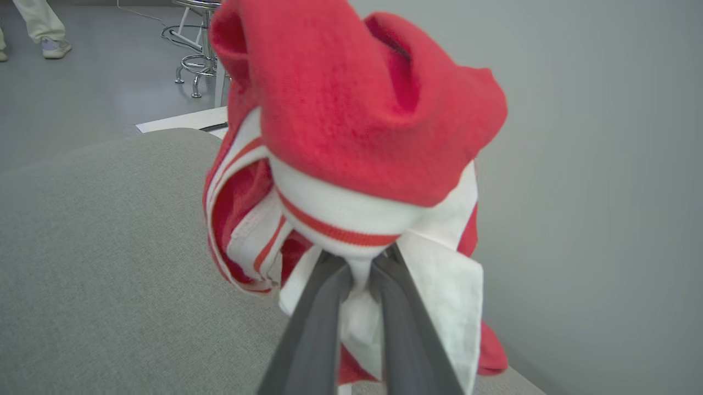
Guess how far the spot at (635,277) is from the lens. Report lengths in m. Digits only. 0.359
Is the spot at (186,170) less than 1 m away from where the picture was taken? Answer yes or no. Yes
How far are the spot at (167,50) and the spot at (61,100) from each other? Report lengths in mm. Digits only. 782
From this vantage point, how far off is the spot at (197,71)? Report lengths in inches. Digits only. 54.3
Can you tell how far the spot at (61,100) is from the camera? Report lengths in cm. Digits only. 112.2
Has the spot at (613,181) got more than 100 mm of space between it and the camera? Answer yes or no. Yes
